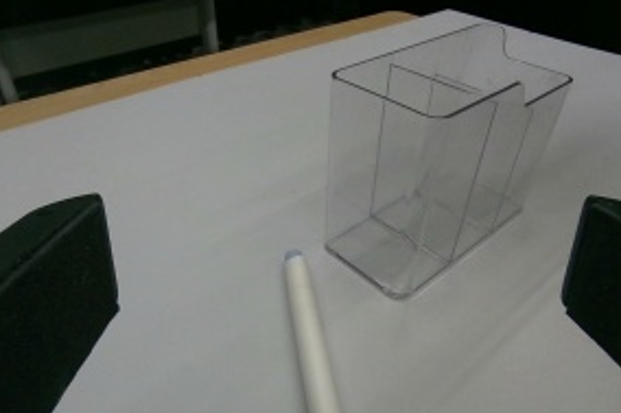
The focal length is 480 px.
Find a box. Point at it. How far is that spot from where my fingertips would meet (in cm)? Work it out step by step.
Where the fingertips would meet: pixel (347, 260), depth ~ 11.2 cm
Box: pixel (440, 156), depth ~ 19.4 cm
Ahead = object depth - fingertip depth = 19.4 - 11.2 = 8.2 cm
Right of the fingertips ~ 4.6 cm
Down from the fingertips ~ -3.8 cm
Total distance = sqrt(ahead**2 + right**2 + down**2) = sqrt(8.2**2 + 4.6**2 + (-3.8)**2) = 10.1 cm
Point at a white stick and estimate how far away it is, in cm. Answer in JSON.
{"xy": [315, 374], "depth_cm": 19.7}
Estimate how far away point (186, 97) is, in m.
0.439
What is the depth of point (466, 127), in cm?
19.6
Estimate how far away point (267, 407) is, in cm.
19.7
